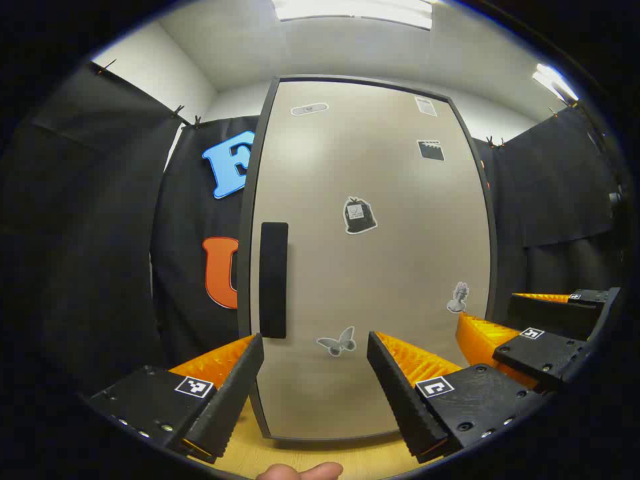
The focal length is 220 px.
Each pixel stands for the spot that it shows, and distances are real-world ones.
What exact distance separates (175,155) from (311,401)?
1.131 m

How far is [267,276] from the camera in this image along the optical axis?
22.3 centimetres

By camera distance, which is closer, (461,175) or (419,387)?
(419,387)

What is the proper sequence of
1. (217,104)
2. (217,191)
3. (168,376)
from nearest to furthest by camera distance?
1. (168,376)
2. (217,191)
3. (217,104)

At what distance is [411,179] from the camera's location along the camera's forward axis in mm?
270

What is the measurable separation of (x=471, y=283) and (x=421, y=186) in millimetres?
180

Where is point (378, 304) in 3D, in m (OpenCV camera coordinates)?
(0.073, 0.091, 0.248)

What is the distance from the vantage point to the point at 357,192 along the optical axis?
26.5cm

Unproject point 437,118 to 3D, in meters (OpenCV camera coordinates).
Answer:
(0.216, -0.258, 0.291)

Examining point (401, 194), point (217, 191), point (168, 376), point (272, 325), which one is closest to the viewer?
point (168, 376)

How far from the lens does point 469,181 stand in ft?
0.902

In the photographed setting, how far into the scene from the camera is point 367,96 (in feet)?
0.962

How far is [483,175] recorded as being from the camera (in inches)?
10.82

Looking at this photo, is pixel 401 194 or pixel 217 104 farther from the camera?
pixel 217 104

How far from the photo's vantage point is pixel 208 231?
0.749 metres

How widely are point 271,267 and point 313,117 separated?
0.258m

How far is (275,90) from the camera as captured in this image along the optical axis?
28.9cm

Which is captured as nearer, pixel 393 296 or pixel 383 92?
pixel 393 296

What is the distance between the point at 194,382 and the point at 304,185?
0.832ft

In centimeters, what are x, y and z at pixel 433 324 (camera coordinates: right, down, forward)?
(15.7, 13.3, 24.6)

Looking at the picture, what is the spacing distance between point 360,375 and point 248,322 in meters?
0.174

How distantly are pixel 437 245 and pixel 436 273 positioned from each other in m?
0.043

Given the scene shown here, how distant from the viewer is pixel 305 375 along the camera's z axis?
0.766ft
